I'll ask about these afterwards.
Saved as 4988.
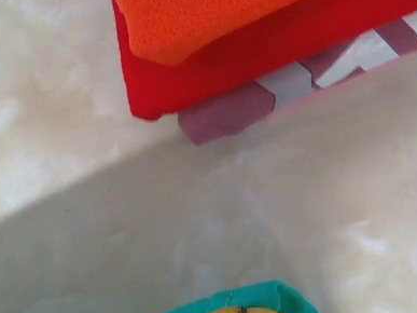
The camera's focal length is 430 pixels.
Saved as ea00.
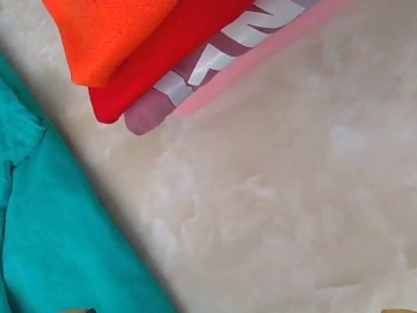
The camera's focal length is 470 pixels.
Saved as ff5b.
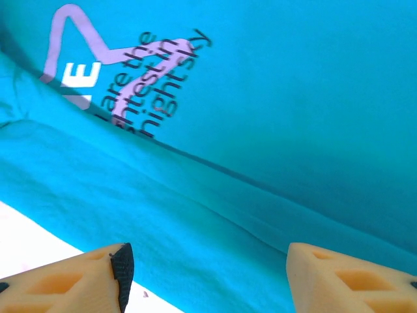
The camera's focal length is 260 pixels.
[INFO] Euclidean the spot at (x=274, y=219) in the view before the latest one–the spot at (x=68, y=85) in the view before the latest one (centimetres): 17.6
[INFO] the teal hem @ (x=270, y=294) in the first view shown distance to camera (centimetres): 15.5
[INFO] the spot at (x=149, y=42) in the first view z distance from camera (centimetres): 11.2
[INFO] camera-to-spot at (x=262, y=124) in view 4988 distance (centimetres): 16.9
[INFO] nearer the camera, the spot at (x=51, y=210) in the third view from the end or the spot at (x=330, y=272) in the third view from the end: spot at (x=330, y=272) in the third view from the end
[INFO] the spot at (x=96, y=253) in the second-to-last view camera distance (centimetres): 27.8
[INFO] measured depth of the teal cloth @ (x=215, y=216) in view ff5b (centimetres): 16.5
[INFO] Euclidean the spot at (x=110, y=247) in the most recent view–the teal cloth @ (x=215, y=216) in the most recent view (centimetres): 8.7
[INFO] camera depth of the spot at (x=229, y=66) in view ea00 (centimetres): 24.0
